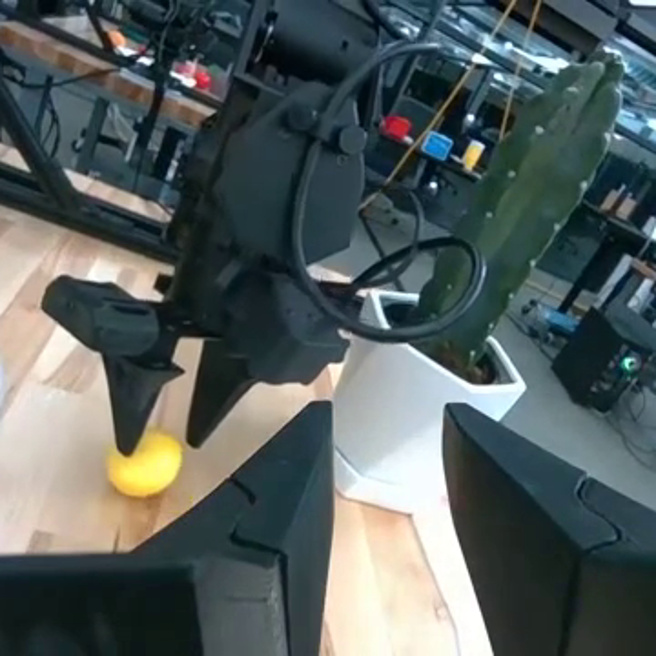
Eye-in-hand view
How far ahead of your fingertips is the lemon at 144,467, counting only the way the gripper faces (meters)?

0.210

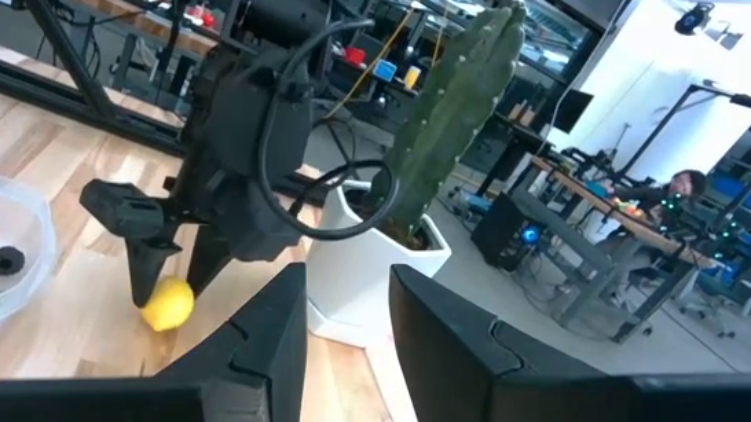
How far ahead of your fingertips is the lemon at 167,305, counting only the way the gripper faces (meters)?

0.215

